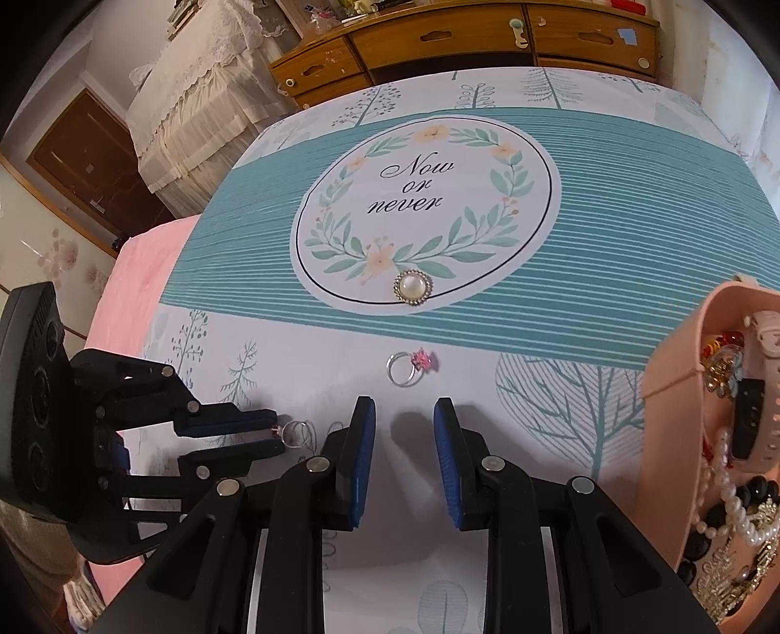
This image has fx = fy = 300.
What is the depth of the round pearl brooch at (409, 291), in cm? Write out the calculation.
Real size ≈ 2.0 cm
Endpoints: (404, 303), (420, 271)
Size in pixels = √((420 - 404)² + (303 - 271)²) = 36 px
Distance = focal length · real size / size in pixels = 300 · 2.0 / 36 = 16.7 cm
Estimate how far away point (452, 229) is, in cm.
16.8
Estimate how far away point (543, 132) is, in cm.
17.6
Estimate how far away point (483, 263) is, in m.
0.153
